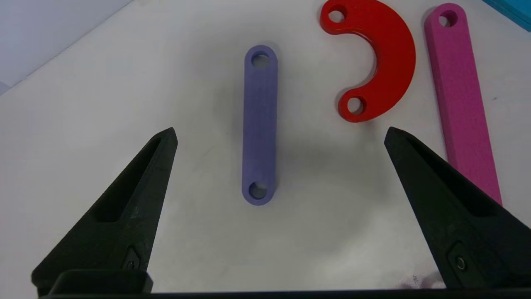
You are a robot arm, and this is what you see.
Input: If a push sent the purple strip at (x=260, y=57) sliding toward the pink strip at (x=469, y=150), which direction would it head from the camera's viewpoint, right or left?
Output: right
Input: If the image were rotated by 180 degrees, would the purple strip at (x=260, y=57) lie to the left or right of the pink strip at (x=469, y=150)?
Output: right
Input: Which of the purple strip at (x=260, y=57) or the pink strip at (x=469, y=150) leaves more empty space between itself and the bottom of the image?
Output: the purple strip
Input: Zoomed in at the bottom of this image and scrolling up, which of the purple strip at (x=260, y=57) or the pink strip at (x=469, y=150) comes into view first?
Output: the pink strip
